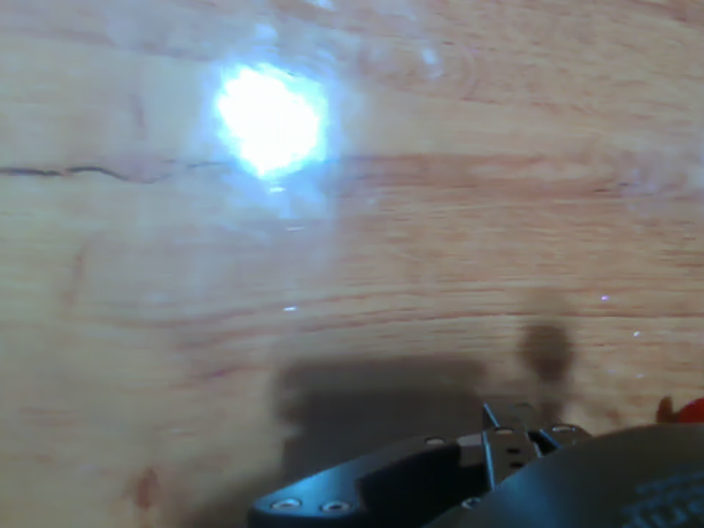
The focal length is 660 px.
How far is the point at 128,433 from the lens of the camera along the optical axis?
30.1 cm

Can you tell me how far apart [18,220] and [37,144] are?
33mm

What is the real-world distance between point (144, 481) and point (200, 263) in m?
0.10

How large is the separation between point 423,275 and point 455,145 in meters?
0.06

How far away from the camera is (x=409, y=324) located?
31.3 centimetres

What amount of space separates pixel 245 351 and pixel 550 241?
0.15 m

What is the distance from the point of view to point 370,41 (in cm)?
30.6

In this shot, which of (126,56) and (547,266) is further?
(547,266)

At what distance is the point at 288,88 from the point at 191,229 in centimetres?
7.7

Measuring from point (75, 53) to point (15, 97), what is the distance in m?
0.03

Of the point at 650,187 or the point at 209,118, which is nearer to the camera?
the point at 209,118

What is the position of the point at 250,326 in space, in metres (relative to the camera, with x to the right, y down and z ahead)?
(-0.046, 0.028, 0.305)

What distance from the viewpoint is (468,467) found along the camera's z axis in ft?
0.44

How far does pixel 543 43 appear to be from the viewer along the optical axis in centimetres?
31.5

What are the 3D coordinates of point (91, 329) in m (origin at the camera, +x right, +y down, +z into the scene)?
(-0.113, 0.028, 0.298)

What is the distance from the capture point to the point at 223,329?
0.30 meters

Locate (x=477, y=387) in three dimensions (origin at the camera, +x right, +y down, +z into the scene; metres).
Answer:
(0.061, 0.060, 0.318)

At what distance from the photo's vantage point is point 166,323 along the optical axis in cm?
30.1

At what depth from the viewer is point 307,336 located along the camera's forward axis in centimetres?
30.8

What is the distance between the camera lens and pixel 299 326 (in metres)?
0.31
